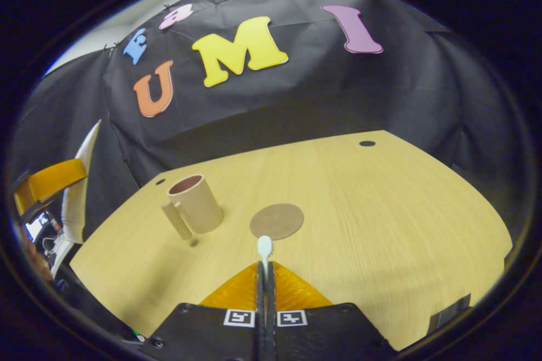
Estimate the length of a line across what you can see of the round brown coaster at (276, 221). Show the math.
Actual size ≈ 9.2 cm
Edges: (251, 230), (303, 213)
Size in pixels = √((303 - 251)² + (230 - 213)²) = 55 px
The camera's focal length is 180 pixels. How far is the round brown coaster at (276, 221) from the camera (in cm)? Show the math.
Distance = focal length · actual size / size in pixels = 180 · 9.2 / 55 = 30.1 cm
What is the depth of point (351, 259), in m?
0.18
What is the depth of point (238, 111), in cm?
59.1
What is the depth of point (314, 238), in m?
0.23
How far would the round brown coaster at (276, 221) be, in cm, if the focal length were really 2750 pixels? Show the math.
Distance = focal length · actual size / size in pixels = 2750 · 9.2 / 55 = 460.0 cm
